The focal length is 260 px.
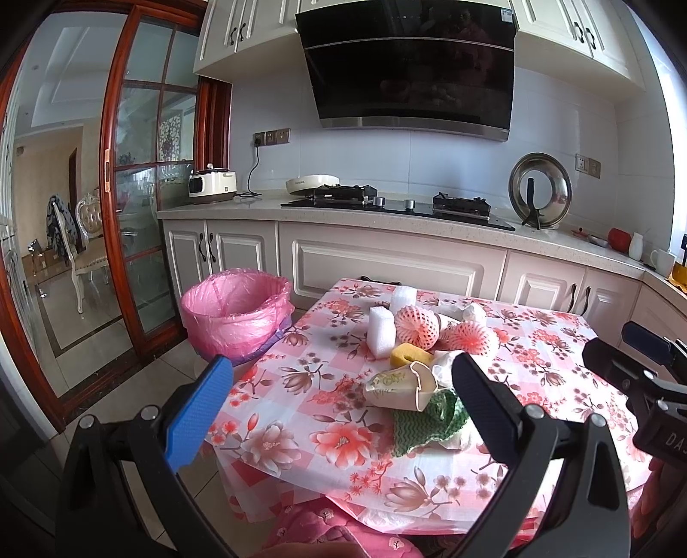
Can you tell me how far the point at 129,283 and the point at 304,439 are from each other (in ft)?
4.62

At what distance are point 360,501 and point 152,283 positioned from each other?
1.60 m

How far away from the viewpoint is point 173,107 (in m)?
1.10

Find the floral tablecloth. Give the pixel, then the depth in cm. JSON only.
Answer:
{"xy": [301, 412], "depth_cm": 34.5}

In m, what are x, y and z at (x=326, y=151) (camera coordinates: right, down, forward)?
(-0.085, -0.700, 1.298)

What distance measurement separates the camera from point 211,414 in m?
0.09

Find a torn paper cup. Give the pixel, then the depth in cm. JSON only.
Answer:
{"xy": [399, 389], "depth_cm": 33.5}

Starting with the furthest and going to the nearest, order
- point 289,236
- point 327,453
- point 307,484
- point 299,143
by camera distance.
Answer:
point 299,143, point 289,236, point 327,453, point 307,484

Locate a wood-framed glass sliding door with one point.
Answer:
(142,193)

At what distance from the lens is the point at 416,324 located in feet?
1.47

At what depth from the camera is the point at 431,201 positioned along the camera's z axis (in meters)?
1.21

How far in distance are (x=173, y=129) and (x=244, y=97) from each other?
1.662 feet

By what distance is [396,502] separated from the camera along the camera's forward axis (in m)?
0.21

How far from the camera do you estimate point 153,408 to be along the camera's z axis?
0.219ft

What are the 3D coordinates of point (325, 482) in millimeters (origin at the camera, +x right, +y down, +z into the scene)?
(-20, 231, 242)

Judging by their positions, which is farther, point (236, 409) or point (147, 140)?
point (147, 140)

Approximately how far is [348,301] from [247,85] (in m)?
1.59

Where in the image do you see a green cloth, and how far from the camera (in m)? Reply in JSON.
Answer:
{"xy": [430, 419], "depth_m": 0.281}

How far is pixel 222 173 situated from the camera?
4.064 ft

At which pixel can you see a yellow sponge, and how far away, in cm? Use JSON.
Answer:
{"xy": [410, 354], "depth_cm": 42.4}

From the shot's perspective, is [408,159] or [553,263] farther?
[408,159]

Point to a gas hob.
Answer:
(395, 204)

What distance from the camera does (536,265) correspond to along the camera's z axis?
2.049 feet
